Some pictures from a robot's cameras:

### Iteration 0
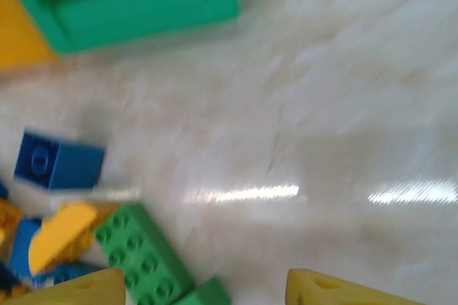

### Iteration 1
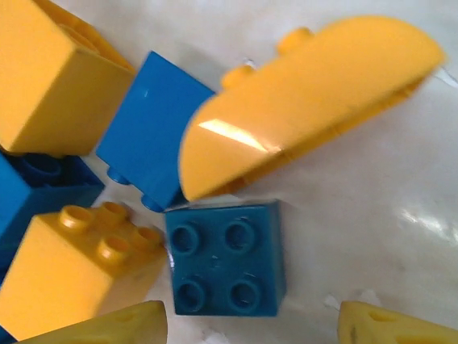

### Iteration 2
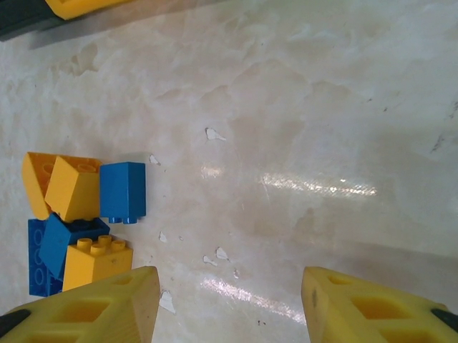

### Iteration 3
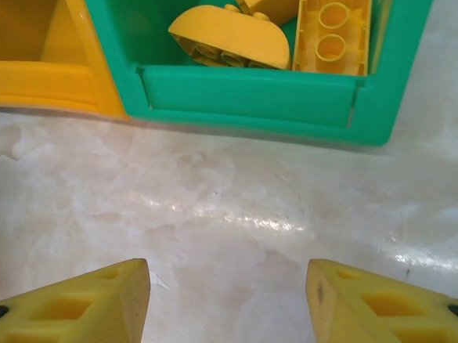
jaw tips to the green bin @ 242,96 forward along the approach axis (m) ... 0.058
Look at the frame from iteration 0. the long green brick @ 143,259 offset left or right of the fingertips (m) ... left 0.035
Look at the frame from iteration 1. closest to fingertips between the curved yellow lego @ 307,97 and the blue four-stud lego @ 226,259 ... blue four-stud lego
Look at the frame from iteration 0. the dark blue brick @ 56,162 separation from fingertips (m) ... 0.128
